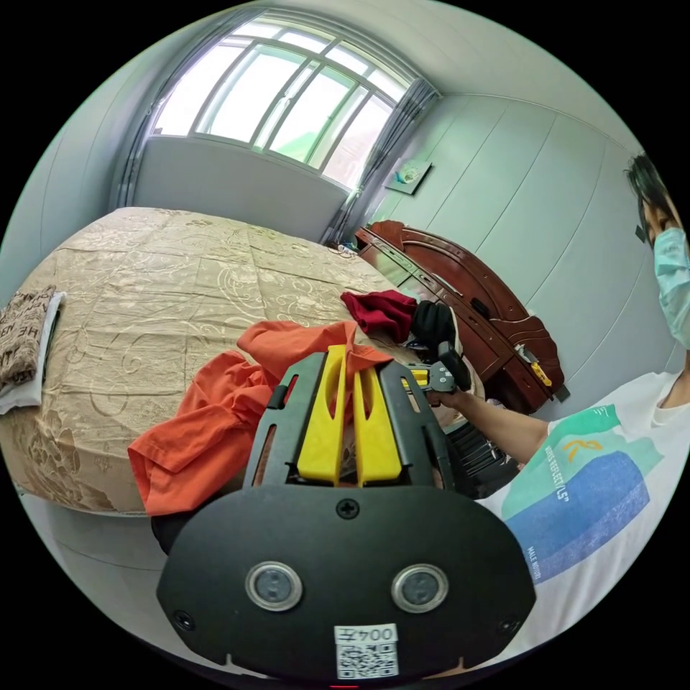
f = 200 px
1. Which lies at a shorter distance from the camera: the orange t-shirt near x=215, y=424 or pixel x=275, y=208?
Should be the orange t-shirt near x=215, y=424.
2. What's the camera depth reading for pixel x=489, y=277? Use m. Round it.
About 1.4 m from the camera.
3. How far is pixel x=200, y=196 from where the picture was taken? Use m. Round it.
I'd say 1.5 m.
